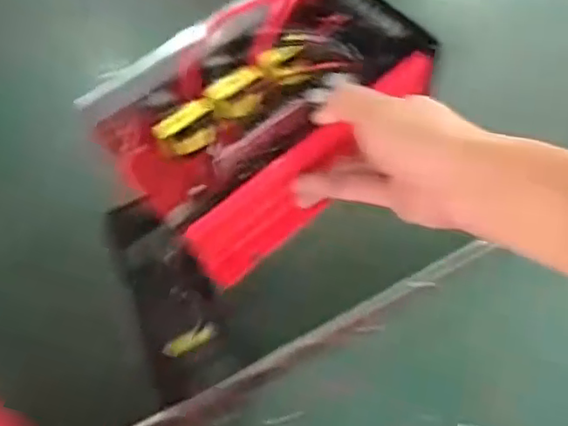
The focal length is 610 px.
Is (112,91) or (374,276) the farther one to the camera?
(374,276)

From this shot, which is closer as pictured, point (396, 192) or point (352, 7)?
point (396, 192)

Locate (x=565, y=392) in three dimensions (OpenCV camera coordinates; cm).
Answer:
(19.0, 12.0, 41.4)

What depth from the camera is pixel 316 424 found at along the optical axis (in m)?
0.421

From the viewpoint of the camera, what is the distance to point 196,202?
1.317ft

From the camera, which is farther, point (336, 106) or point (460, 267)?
point (460, 267)

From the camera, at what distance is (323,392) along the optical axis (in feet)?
1.410

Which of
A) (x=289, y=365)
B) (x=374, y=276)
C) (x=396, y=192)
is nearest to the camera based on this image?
(x=396, y=192)

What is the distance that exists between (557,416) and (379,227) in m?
0.205

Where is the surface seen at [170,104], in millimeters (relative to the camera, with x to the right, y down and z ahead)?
(-78, -76, 423)

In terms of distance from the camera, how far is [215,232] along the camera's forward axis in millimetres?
387

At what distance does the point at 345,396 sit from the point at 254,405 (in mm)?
63

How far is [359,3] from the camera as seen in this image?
16.95 inches

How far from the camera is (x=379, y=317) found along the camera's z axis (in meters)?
0.464

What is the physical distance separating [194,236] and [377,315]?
0.542 feet

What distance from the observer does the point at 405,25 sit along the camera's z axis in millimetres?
420

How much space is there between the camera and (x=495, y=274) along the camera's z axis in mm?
454

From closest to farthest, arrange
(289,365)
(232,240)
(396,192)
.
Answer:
(396,192)
(232,240)
(289,365)

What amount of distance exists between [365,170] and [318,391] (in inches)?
6.38

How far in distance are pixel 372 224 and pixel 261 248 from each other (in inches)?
6.03

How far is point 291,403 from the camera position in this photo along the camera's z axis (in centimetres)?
43.0

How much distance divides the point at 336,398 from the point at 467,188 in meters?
0.176

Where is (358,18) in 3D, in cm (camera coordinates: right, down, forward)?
(5.2, -13.8, 41.7)
